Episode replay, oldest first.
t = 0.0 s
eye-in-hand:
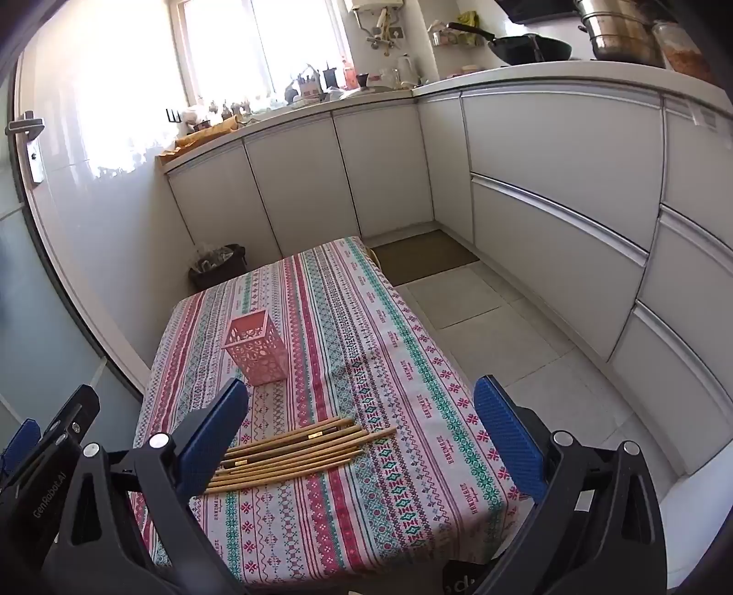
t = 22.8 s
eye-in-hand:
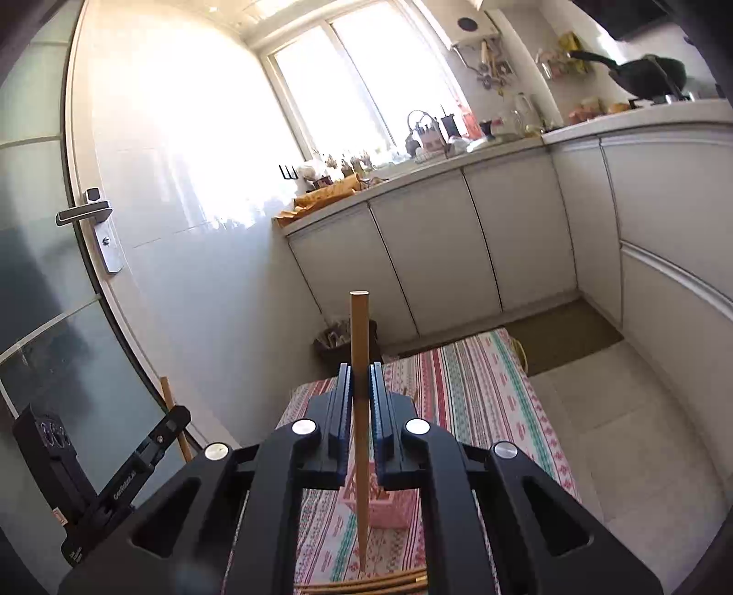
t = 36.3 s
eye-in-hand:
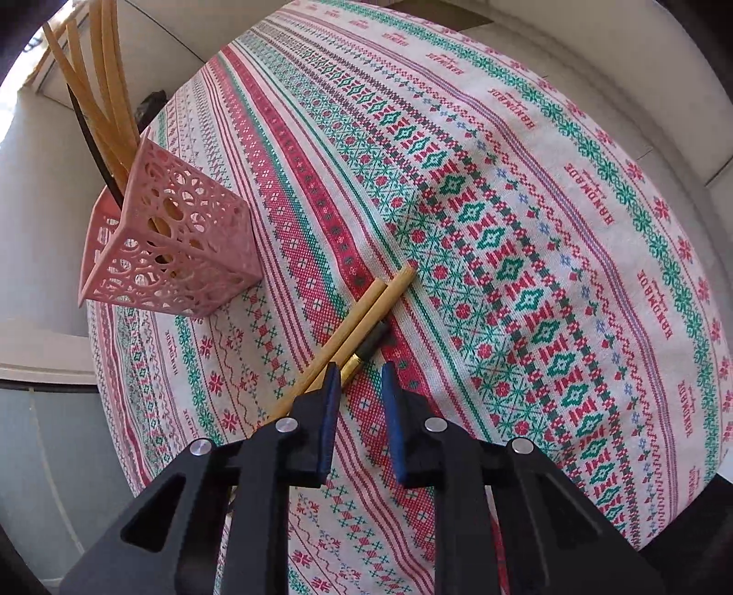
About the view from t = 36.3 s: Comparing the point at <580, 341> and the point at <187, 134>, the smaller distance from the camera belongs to the point at <580, 341>.
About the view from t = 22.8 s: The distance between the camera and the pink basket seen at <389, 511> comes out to 0.297 metres.
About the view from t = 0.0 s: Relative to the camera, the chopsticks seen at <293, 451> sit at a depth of 0.337 metres.
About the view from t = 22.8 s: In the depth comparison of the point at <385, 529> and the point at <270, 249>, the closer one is the point at <385, 529>.
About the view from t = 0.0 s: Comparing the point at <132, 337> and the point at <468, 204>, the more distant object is the point at <468, 204>.
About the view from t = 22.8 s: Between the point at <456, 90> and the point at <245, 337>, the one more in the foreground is the point at <245, 337>.
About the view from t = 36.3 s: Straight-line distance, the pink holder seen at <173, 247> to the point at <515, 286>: 0.157 metres.
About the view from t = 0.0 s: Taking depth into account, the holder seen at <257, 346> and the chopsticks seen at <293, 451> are 0.165 metres apart.
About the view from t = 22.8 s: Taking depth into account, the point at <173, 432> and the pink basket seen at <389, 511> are 0.284 metres apart.
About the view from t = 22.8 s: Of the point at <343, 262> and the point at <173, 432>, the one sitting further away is the point at <343, 262>.
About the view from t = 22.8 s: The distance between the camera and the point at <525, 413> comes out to 0.419 metres.
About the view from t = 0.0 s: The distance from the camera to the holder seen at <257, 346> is 0.404 metres.
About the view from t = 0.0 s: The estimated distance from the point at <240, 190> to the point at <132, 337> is 0.802 metres.
